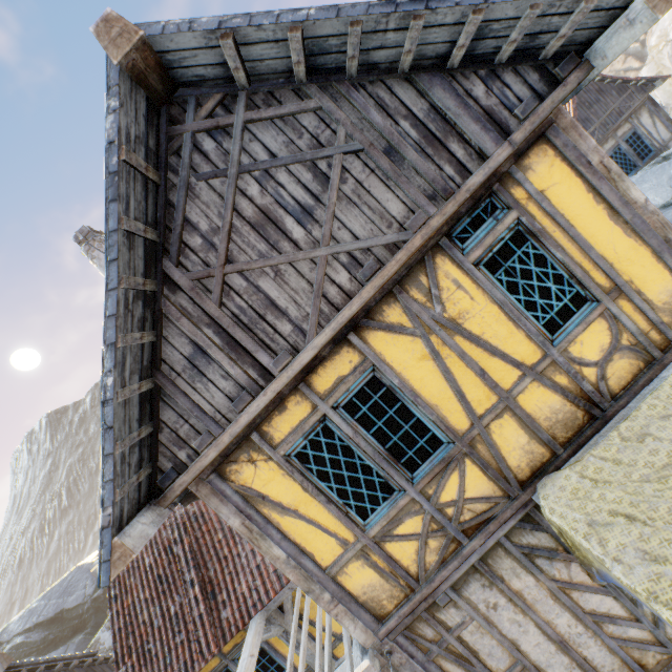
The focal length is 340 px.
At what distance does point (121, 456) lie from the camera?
3023 mm

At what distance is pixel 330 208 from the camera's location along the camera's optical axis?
3.38 meters

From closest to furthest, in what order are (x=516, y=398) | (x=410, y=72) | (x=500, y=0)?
(x=500, y=0) < (x=410, y=72) < (x=516, y=398)

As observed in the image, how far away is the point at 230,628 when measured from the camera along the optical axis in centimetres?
696

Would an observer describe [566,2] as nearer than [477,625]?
Yes

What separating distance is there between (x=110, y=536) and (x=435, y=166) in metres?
4.59

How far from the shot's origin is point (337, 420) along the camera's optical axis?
149 inches

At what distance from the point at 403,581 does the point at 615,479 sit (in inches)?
99.8

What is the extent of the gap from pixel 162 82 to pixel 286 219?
63.5 inches

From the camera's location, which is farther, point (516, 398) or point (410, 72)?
point (516, 398)

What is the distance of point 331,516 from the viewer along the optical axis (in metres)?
3.91

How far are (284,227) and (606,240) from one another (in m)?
3.52

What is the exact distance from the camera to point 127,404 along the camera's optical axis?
3068mm

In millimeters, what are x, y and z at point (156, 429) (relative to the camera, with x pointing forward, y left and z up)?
(3523, 1877, -985)

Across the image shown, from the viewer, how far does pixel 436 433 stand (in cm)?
385

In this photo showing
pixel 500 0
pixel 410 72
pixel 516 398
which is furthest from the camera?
pixel 516 398

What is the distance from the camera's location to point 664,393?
3.38 metres

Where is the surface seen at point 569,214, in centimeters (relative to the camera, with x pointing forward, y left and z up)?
(368, -256, 133)

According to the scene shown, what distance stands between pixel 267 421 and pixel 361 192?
2.67 metres

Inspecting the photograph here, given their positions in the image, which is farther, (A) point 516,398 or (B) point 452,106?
(A) point 516,398

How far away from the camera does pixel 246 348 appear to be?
3.51m

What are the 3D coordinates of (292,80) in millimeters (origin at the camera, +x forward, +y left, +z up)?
(3277, 425, 2494)

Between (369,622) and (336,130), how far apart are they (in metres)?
5.48
